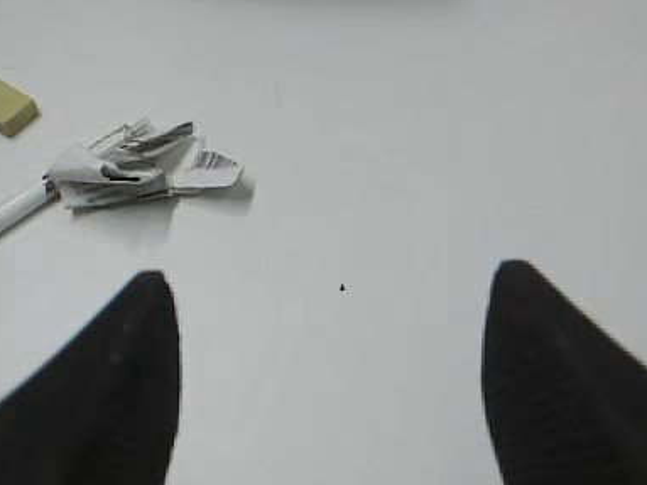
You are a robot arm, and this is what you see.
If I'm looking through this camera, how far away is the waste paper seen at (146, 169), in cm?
41.0 cm.
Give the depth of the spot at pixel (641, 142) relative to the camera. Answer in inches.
Around 16.7 in.
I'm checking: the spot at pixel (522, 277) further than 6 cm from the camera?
Yes.
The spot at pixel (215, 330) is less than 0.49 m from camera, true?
Yes.
